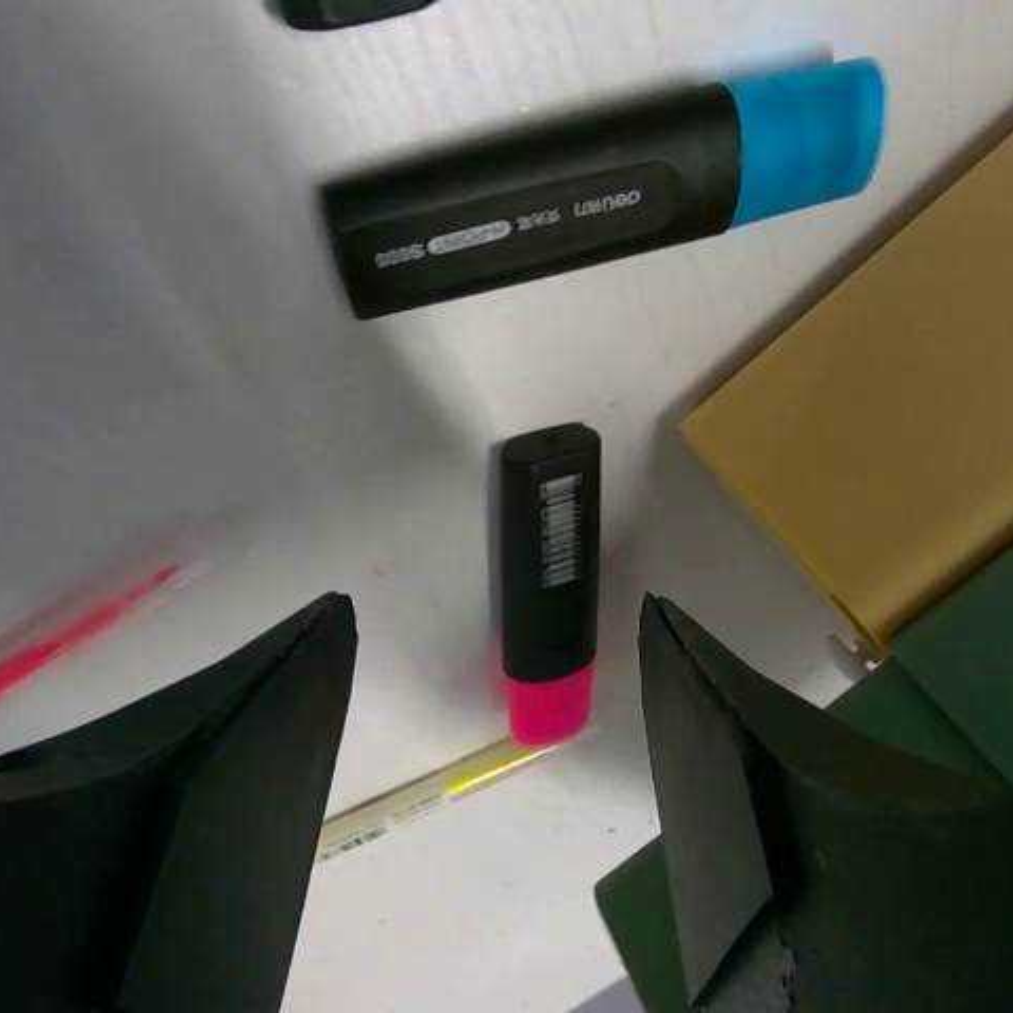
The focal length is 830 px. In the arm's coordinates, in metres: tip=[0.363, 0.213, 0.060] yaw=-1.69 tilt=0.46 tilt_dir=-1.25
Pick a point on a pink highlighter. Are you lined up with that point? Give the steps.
Pink highlighter: pixel (551, 465)
Going straight down, the gripper lands at: (415, 469)
Offset right in the image ≈ 0.028 m
Offset up in the image ≈ 0.000 m
Image right, in the arm's axes = (cos(yaw), sin(yaw)) = (cos(-1.69), sin(-1.69)) = (-0.119, -0.993)
Image up, in the arm's axes = (-sin(yaw), cos(yaw)) = (0.993, -0.119)
Move = offset right * image right + offset up * image up = 0.028 * (-0.119, -0.993) + 0.000 * (0.993, -0.119) = (-0.003, -0.028) m
New position = tip + move = (0.363, 0.213) + (-0.003, -0.028) = (0.360, 0.185) m
Distance to move = sqrt((-0.003)^2 + (-0.028)^2) = 0.028 m
Lined up (within 0.02 m)? 0.028 >= 0.02, so no
